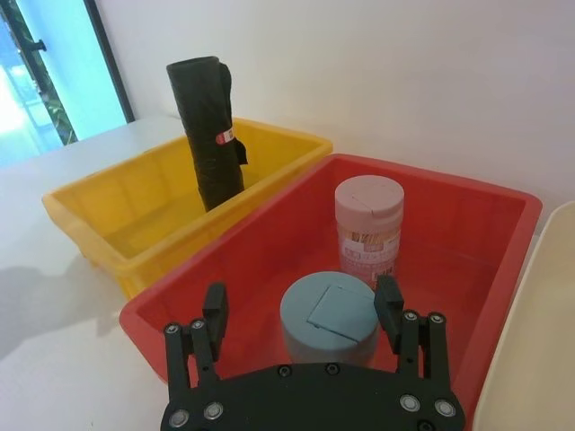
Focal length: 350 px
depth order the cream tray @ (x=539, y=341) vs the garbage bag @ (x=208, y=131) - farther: the garbage bag
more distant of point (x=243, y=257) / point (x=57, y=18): point (x=57, y=18)
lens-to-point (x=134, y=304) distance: 203 millimetres
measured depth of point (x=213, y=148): 341 millimetres
